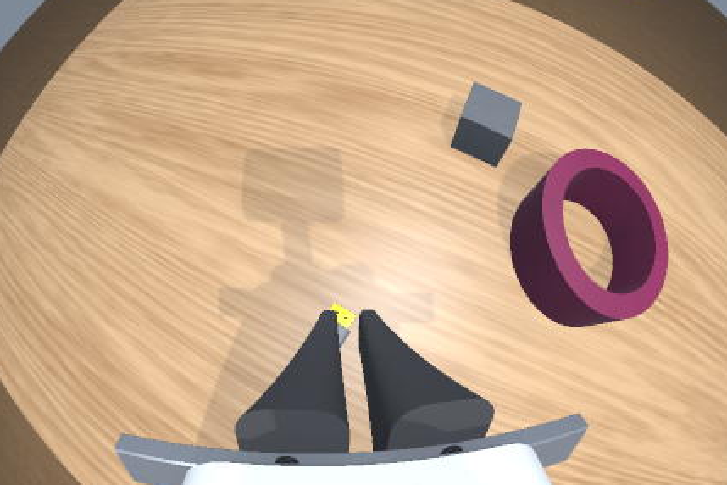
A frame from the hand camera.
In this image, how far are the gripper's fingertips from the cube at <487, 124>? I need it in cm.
15.3cm
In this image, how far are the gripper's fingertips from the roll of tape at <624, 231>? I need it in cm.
20.5cm
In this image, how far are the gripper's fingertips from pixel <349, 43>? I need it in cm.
25.5cm
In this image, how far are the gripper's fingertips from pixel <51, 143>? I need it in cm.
39.8cm
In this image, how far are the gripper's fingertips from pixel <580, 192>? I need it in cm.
19.0cm
